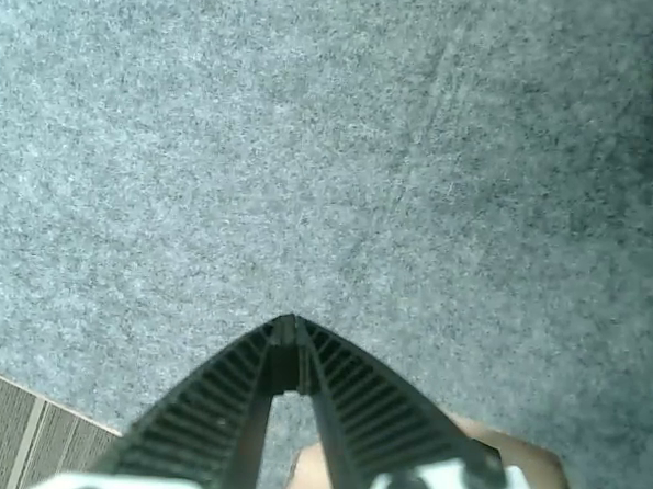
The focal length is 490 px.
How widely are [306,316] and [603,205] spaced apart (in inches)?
5.71

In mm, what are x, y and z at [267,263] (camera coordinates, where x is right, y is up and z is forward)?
(-30, -10, 246)

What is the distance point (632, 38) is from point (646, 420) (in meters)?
0.171

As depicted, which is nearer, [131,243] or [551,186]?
[551,186]

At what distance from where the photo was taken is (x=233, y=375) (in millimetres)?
106

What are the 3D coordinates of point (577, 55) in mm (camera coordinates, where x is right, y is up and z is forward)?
(107, 81, 213)

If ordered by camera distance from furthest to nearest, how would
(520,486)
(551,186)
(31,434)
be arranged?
1. (31,434)
2. (551,186)
3. (520,486)

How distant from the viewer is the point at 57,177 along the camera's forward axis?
10.04 inches

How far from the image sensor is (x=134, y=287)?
25.9 centimetres

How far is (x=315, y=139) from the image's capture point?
0.766ft

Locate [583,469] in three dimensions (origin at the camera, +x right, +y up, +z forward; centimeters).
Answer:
(11.9, -10.5, 23.0)

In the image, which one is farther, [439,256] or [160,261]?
[160,261]

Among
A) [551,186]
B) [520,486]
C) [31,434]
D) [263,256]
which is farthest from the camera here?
[31,434]

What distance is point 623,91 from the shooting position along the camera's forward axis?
213mm

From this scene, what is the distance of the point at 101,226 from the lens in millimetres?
256

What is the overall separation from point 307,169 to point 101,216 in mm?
111

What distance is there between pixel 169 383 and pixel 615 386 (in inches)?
8.67

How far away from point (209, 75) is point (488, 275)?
0.162 metres

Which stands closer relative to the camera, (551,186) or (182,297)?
(551,186)

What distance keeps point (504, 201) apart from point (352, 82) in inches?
3.45

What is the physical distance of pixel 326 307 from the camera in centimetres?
24.5

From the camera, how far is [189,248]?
25.1 cm

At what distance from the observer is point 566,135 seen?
0.219 metres
